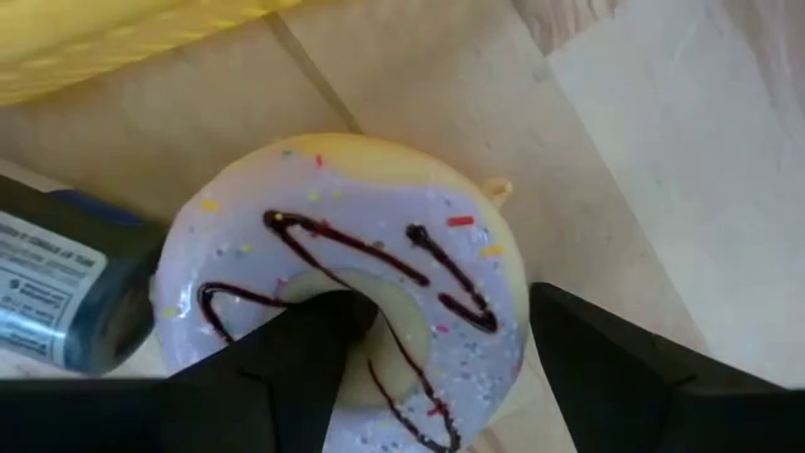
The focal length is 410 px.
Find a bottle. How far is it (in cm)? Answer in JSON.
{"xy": [57, 296], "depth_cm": 7.1}
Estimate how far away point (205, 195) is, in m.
0.08
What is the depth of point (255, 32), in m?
0.09
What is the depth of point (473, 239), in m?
0.08
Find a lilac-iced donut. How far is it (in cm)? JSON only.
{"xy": [346, 283], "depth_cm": 8.2}
